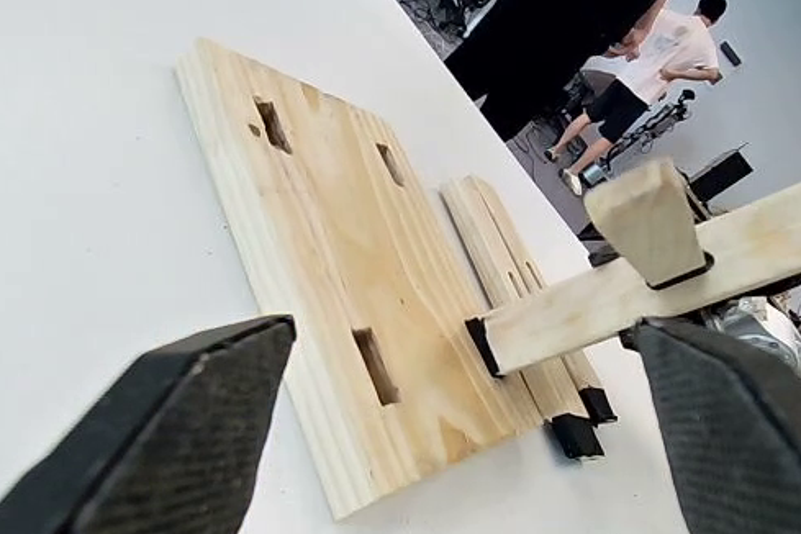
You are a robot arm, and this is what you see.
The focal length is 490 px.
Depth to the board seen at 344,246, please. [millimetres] 244 millimetres.
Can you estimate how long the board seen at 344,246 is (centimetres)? 23.5 centimetres.
